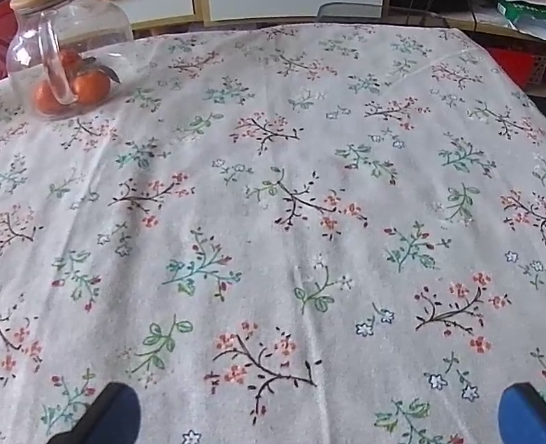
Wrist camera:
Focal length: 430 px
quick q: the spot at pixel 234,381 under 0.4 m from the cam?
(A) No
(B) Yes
B
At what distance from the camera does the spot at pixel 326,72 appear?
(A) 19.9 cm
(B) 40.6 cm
B
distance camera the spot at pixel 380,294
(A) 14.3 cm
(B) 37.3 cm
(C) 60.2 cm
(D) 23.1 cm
D
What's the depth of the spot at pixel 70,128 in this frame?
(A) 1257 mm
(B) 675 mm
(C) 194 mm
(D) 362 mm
D
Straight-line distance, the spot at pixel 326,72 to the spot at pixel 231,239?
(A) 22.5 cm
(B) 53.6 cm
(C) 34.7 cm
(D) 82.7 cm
A
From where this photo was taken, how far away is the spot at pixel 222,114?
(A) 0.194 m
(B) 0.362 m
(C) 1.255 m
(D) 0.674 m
B
